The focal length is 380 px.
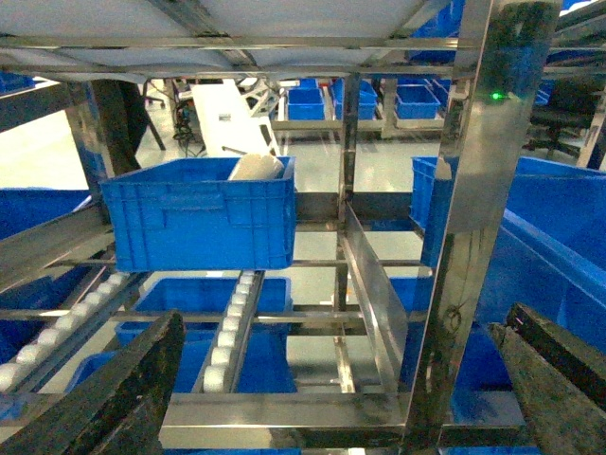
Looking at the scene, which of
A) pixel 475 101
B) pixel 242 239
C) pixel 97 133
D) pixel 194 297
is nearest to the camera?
pixel 475 101

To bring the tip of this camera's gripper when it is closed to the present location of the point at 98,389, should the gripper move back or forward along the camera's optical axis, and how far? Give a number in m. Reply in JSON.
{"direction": "back", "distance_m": 0.029}

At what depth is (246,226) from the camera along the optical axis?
640 mm

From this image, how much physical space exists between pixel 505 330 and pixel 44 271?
0.892m

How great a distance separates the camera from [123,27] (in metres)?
0.379

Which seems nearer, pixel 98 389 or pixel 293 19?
pixel 98 389

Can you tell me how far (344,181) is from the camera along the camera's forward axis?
1.041 m

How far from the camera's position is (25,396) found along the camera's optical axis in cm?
40.5

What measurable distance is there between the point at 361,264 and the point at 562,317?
1.514ft

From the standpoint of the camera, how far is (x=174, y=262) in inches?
26.44

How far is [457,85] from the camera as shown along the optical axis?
22.8 centimetres

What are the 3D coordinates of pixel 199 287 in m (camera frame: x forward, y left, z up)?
(1.177, 0.344, -0.156)

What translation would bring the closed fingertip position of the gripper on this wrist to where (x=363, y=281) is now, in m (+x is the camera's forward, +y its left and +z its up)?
(0.642, -0.091, -0.063)

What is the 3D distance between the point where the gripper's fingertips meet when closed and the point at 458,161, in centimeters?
16.6

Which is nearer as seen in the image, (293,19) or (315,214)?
(293,19)

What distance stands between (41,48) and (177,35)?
170 millimetres

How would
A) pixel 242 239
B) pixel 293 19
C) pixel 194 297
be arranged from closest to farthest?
pixel 293 19 → pixel 242 239 → pixel 194 297

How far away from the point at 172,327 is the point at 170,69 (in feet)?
2.305

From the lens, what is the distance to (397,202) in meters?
1.020

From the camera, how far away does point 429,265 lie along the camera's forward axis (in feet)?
0.924

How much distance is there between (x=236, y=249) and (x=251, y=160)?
347 mm

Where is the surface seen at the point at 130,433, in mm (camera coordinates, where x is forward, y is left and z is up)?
(75, 36, -39)

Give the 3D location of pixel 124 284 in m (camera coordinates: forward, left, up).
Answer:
(0.676, 0.330, -0.085)

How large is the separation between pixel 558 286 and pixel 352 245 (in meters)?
0.571

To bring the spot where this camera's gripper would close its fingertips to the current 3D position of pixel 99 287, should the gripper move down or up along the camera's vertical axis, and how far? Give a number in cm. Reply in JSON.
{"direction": "down", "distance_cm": 6.2}

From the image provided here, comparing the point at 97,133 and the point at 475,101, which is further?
the point at 97,133

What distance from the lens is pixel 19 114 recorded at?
0.723m
